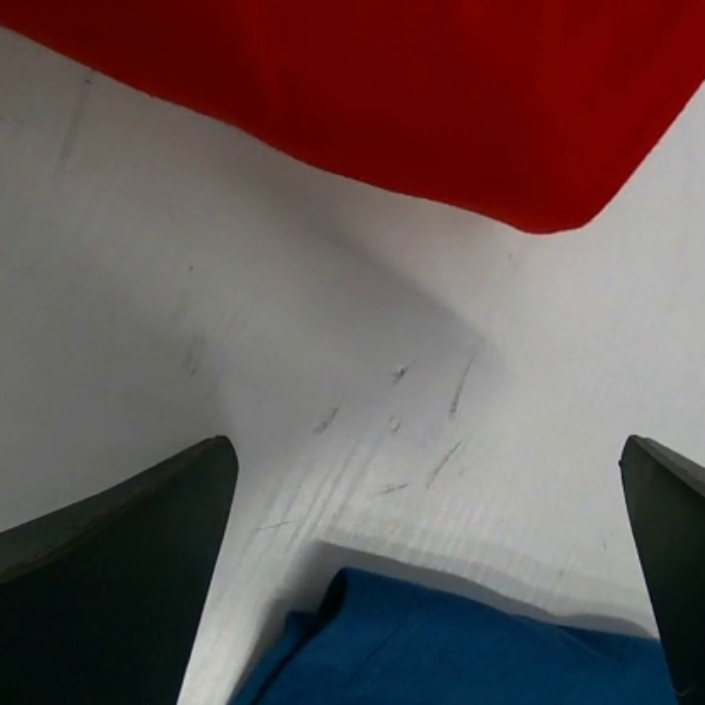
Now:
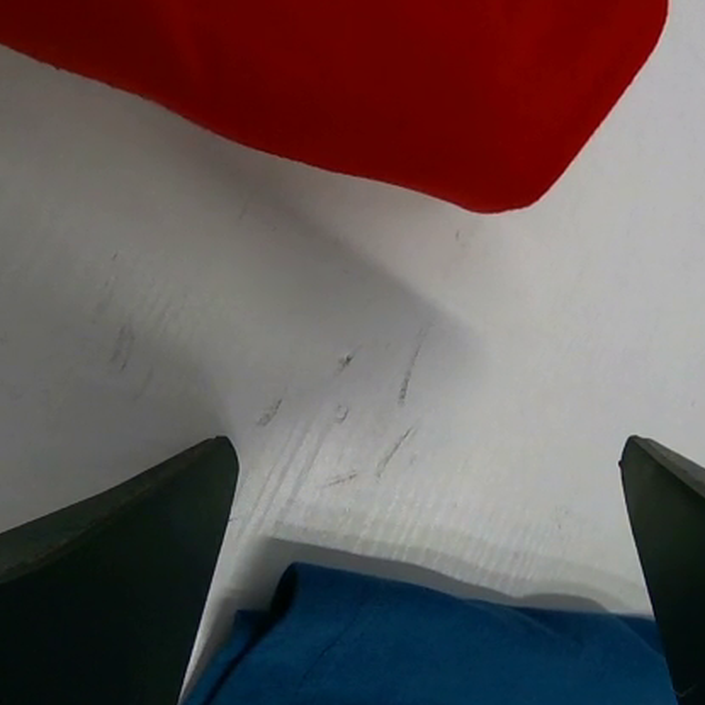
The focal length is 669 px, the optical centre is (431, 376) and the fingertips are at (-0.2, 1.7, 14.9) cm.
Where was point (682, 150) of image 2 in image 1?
out of view
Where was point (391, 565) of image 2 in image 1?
[437, 576]
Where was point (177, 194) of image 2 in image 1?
[248, 213]
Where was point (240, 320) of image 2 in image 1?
[301, 331]
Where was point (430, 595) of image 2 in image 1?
[475, 607]
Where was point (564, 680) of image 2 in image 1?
[607, 702]
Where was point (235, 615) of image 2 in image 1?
[286, 616]
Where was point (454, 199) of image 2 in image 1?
[505, 219]
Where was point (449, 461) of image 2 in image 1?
[496, 475]
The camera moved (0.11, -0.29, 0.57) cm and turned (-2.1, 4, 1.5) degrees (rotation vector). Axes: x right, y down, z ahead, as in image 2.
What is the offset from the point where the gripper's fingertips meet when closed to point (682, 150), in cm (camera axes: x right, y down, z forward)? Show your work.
Same point in image 1: out of view, so can't triangulate
Depth by eye ≈ 22.2 cm
Right of the camera = (x - centre x) * depth / focal length = (682 - 431) * 22.2 / 669 = 8.3 cm
Down from the camera = (y - centre y) * depth / focal length = (150 - 376) * 22.2 / 669 = -7.5 cm
Offset = (right, down, depth) - fingertips = (8.3, -7.5, 22.2) - (-0.2, 1.7, 14.9) = (8.5, -9.2, 7.3) cm
Between the fingers? no
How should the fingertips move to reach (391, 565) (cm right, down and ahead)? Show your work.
Same point in image 1: (437, 576)
Lens distortion: small
With the camera's turn undone = (437, 576) rotated by (2.1, -4, -1.5) degrees = (395, 550)
Parallax in y = 550 - 565 = -15 px
Pixels from centre = 550 - 376 = 174 px
Depth = (focal length * move down - pixels from centre * move ahead) / parallax = (669 * (-0.29) - 174 * 0.57) / (-15) = (-194.01 - 99.18) / (-15) = -293.19 / (-15) = 19.5 cm
Right of the camera = (x - centre x) * depth / focal length = (391 - 431) * 19.5 / 669 = -1.2 cm
Down from the camera = (y - centre y) * depth / focal length = (565 - 376) * 19.5 / 669 = 5.5 cm
Offset = (right, down, depth) - fingertips = (-1.2, 5.5, 19.5) - (-0.2, 1.7, 14.9) = (-1.0, 3.8, 4.6) cm
Between the fingers? no
